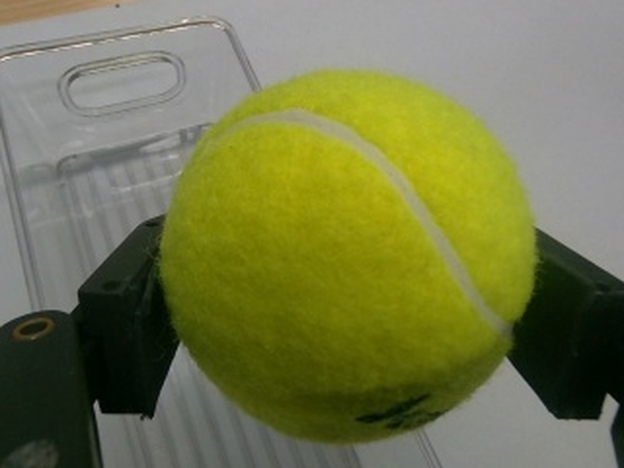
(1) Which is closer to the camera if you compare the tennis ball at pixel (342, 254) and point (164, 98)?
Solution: tennis ball at pixel (342, 254)
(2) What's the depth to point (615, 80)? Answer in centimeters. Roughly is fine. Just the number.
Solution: 34
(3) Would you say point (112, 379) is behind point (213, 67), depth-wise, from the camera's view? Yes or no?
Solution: No.
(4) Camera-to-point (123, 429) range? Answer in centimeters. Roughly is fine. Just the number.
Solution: 19
